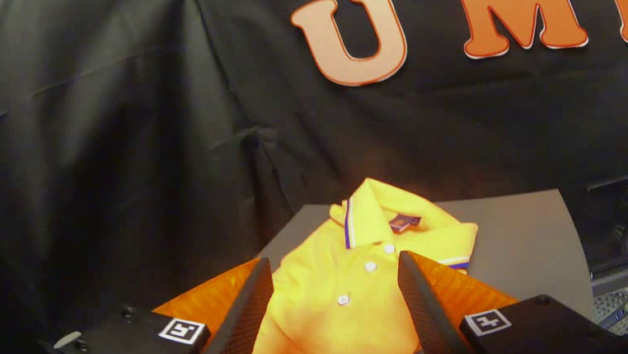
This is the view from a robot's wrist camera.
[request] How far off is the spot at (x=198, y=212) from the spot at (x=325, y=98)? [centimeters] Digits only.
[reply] 53.6
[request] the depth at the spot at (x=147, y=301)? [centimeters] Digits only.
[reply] 54.5
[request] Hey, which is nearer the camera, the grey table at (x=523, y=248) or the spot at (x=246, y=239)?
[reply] grey table at (x=523, y=248)
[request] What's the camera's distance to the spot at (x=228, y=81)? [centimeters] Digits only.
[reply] 77.7
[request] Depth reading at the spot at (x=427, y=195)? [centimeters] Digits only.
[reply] 78.9
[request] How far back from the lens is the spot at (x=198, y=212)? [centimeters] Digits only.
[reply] 70.9
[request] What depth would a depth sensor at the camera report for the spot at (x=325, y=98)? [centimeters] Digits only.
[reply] 75.7
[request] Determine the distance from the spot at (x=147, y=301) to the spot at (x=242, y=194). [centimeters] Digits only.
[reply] 51.3
